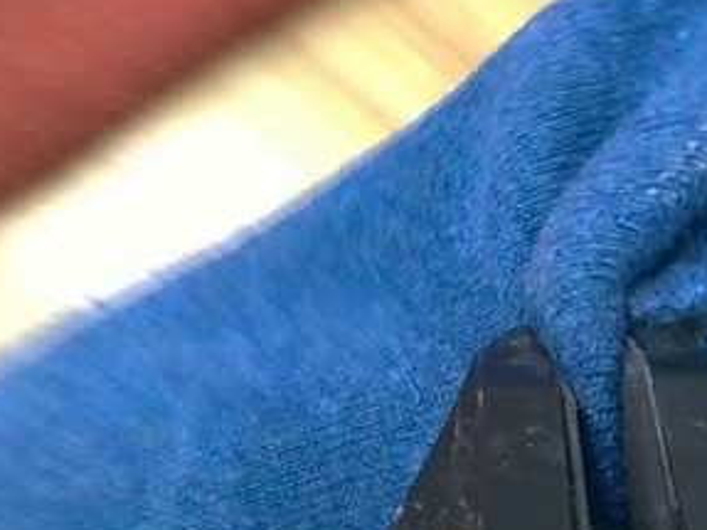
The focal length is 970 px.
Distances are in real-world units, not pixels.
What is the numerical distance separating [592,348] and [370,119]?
0.061 metres

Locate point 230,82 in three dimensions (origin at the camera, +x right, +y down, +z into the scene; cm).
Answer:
(-1.8, -2.7, 14.3)

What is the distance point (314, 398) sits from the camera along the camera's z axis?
0.110m

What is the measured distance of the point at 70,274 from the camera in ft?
0.465

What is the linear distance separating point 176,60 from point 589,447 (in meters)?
0.088

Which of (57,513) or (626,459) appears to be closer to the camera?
(626,459)

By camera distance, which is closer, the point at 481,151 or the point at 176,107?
the point at 481,151

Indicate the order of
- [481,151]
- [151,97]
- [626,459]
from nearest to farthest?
[626,459], [481,151], [151,97]

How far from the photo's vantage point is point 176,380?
11.5cm

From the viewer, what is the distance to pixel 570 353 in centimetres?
8.8

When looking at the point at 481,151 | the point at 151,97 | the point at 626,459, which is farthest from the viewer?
the point at 151,97

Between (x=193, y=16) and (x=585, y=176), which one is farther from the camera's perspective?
(x=193, y=16)

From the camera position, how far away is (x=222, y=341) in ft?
0.382

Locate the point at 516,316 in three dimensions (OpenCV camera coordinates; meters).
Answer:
(0.017, 0.005, 0.099)

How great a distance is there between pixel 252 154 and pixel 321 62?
0.017 meters

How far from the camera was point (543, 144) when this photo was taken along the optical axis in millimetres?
100

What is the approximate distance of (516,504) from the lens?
6.7cm

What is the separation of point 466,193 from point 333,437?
0.101 feet

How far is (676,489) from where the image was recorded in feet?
0.215

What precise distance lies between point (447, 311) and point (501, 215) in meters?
0.012

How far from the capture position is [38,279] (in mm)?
143

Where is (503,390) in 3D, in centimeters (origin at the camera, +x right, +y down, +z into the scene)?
(1.3, 1.1, 8.1)

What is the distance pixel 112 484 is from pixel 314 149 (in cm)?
5.3
